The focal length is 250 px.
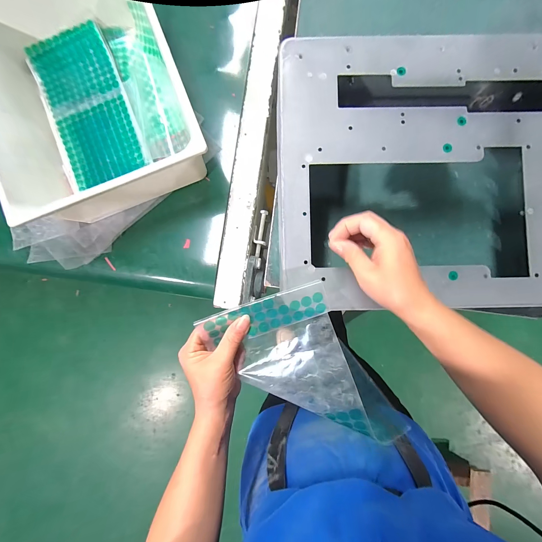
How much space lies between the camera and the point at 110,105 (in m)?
0.44

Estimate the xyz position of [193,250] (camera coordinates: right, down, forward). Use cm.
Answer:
(-13.5, -3.7, 44.6)

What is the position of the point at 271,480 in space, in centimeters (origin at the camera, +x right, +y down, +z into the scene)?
(0.1, 27.6, 33.3)

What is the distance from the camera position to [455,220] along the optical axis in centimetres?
44.3

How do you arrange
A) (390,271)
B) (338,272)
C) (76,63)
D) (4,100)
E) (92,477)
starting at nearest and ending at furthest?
(390,271), (338,272), (4,100), (76,63), (92,477)

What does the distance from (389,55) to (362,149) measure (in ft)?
0.42

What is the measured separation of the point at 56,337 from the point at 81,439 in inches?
19.48

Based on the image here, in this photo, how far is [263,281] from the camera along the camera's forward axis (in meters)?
0.45

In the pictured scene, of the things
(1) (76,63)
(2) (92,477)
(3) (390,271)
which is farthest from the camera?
(2) (92,477)

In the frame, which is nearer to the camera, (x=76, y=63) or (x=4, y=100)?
(x=4, y=100)

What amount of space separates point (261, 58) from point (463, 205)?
443mm

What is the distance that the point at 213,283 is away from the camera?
44.4cm

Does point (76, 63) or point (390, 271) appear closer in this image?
point (390, 271)

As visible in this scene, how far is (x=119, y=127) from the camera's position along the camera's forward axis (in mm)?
442

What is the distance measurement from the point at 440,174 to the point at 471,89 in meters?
0.14

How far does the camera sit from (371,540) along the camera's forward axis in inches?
7.29

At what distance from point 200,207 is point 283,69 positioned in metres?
0.23

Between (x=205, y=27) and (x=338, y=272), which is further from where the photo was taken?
(x=205, y=27)

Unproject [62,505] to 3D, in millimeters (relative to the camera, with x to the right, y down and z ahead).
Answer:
(-920, 1031, 1112)

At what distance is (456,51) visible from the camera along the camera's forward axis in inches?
12.83

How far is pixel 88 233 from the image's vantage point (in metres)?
0.44

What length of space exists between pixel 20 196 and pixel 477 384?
597 millimetres

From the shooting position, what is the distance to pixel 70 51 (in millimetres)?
446
